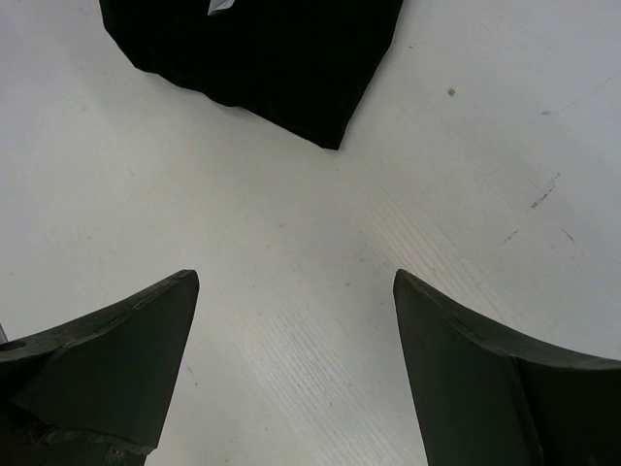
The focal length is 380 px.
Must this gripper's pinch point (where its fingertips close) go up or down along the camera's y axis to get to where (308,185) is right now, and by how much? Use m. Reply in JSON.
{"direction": "up", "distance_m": 0.063}

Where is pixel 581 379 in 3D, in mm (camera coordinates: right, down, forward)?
(35, 18, 48)

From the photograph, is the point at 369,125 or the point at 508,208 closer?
the point at 508,208

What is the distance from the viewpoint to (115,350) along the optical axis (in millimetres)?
88

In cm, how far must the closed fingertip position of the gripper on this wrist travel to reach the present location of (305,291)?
17.2

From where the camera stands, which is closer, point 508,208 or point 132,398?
point 132,398

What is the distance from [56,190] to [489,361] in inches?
17.94

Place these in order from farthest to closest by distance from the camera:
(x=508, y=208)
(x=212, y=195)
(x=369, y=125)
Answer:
1. (x=212, y=195)
2. (x=369, y=125)
3. (x=508, y=208)

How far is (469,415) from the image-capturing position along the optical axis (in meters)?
0.082

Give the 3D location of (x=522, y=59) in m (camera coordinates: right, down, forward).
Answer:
(0.171, -0.145, 0.304)

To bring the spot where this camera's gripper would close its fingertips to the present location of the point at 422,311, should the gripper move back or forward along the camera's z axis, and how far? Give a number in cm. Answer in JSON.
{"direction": "back", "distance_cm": 3.4}

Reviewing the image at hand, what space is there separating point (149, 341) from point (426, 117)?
28.4 cm

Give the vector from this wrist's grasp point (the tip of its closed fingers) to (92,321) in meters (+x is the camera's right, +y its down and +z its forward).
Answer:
(-0.047, 0.004, -0.058)

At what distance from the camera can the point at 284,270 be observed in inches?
12.84

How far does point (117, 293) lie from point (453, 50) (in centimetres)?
37.5

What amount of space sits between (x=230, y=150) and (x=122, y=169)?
120 millimetres

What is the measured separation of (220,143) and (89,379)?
0.310 meters

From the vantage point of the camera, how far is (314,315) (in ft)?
1.030

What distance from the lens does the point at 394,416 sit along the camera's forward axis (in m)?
0.287

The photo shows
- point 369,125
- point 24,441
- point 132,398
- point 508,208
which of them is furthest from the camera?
point 369,125

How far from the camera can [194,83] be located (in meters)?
0.365

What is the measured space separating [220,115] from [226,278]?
0.157 m

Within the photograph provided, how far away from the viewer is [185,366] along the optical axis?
0.334m

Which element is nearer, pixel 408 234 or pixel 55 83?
pixel 408 234

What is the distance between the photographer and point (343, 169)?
327 mm

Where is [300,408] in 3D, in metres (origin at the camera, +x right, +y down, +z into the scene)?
(-0.008, 0.137, 0.305)

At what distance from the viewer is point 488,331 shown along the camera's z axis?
8.8 centimetres
